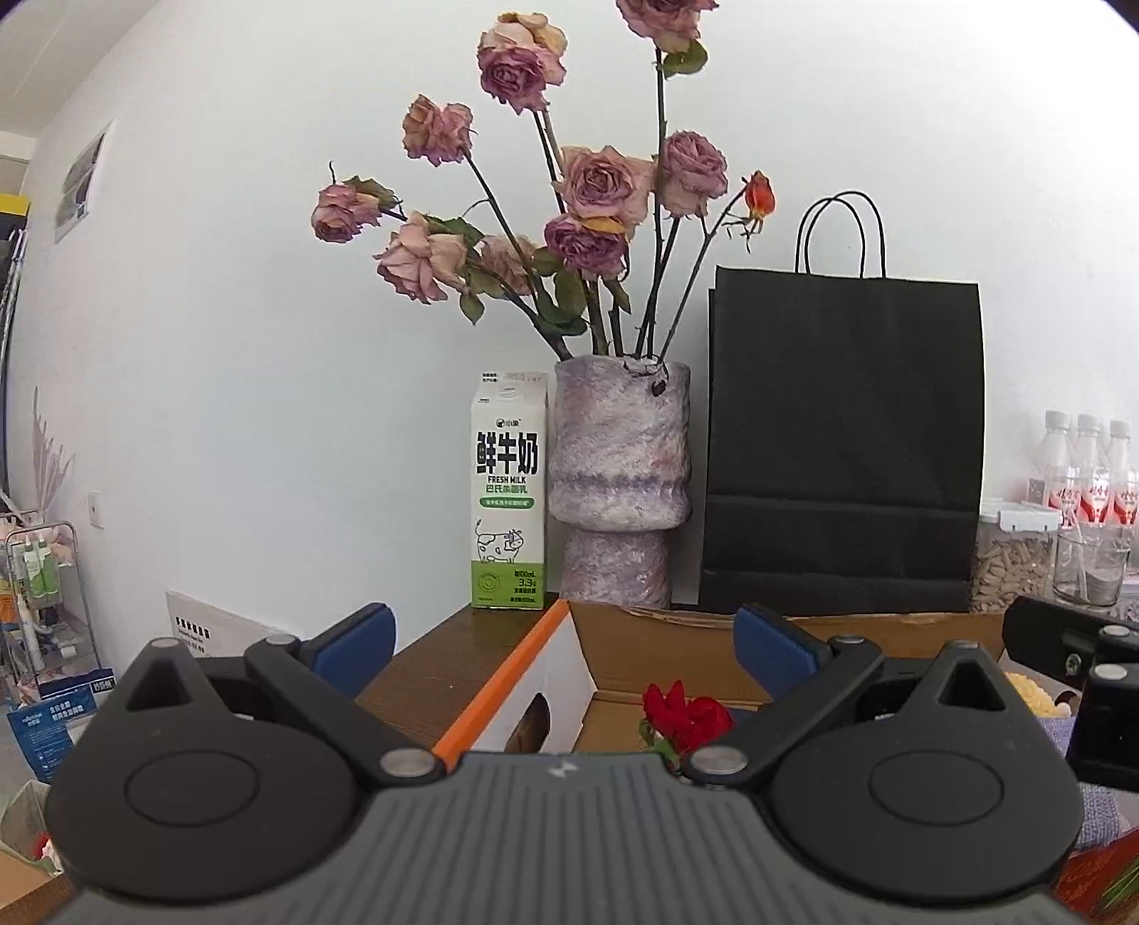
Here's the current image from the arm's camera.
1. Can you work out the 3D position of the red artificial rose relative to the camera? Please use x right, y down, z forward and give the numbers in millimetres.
[48, 94, 191]
